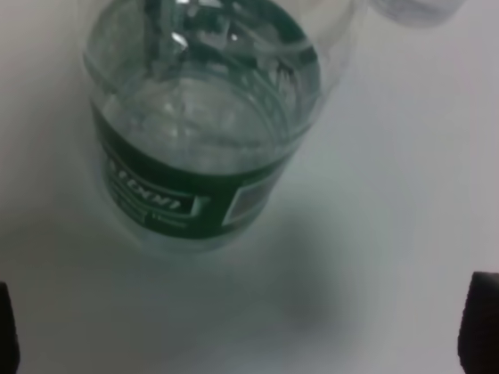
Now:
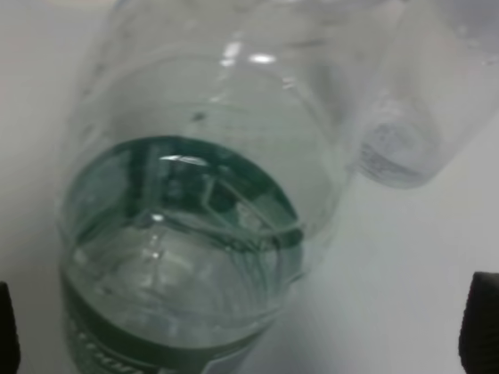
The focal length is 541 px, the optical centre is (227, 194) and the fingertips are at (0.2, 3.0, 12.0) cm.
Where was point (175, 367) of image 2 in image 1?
[209, 194]
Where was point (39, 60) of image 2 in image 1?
out of view
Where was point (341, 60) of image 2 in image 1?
out of view
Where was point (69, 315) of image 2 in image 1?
[107, 156]
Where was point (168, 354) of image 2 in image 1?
[201, 182]
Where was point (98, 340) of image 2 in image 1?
[137, 175]
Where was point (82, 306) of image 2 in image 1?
[119, 144]
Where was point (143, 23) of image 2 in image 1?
out of view
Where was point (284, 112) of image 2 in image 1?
out of view
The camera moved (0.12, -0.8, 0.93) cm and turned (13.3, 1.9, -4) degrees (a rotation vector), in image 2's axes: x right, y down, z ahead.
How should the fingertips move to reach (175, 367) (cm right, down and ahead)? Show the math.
Same point in image 1: (209, 194)
Lens distortion: small
With the camera's turn undone = (209, 194) rotated by (-13.3, -1.9, 4) degrees = (186, 320)
Parallax in y = 320 − 367 = -47 px
Pixels from centre = 320 − 194 = 126 px
Depth = (focal length × move down − pixels from centre × move ahead) / parallax = (541 × (-0.8) − 126 × 0.93) / (-47) = (-432.8 − 117.18) / (-47) = -549.98 / (-47) = 11.7 cm
Right of the camera = (x − centre x) × depth / focal length = (175 − 227) × 11.7 / 541 = -1.1 cm
Down from the camera = (y − centre y) × depth / focal length = (367 − 194) × 11.7 / 541 = 3.7 cm
Offset = (right, down, depth) − fingertips = (-1.1, 3.7, 11.7) − (0.2, 3.0, 12.0) = (-1.3, 0.7, -0.3) cm
Would closing now pinch that exact spot? yes
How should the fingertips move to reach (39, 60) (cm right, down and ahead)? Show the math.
Same point in image 1: out of view, so can't triangulate
Depth by eye ≈ 25.1 cm
Right of the camera = (x − centre x) × depth / focal length = (39 − 227) × 25.1 / 541 = -8.7 cm
Down from the camera = (y − centre y) × depth / focal length = (60 − 194) × 25.1 / 541 = -6.2 cm
Offset = (right, down, depth) − fingertips = (-8.7, -6.2, 25.1) − (0.2, 3.0, 12.0) = (-8.9, -9.2, 13.1) cm
Would closing now pinch that exact spot? no
